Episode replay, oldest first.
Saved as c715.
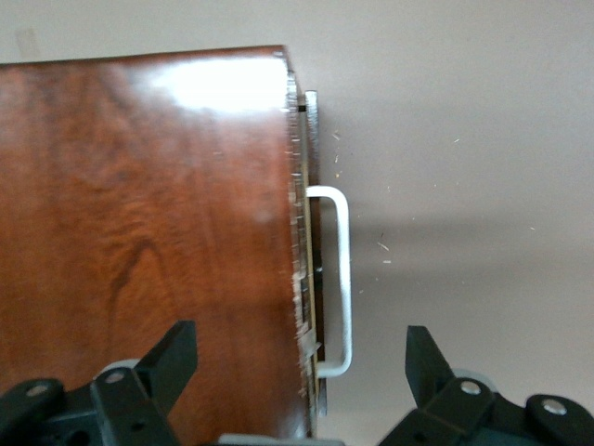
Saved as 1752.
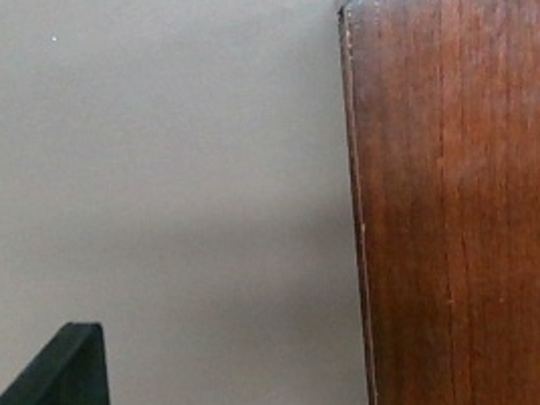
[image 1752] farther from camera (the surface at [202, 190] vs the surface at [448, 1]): The surface at [202, 190]
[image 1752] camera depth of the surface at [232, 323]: 0.589 m
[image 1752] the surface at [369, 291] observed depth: 0.364 m
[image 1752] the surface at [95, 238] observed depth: 0.582 m
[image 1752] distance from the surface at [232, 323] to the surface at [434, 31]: 0.315 m
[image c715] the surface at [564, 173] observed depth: 0.412 m
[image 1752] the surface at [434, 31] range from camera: 0.337 m
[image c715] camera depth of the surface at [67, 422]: 0.103 m
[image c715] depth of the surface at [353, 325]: 0.467 m
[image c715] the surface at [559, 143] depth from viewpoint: 0.406 m
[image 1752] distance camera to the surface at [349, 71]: 0.346 m
